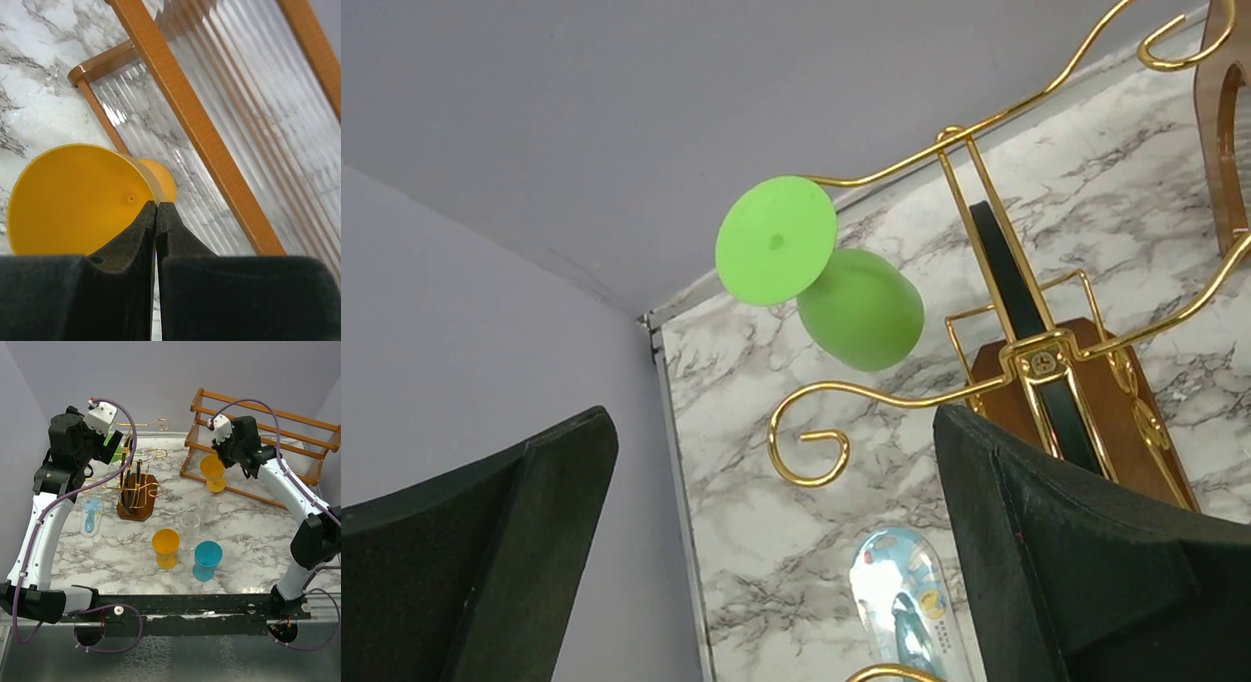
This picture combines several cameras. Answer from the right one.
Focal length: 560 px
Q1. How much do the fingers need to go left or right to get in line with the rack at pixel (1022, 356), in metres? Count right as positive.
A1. +0.089

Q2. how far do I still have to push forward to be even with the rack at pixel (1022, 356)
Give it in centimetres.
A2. 4.7

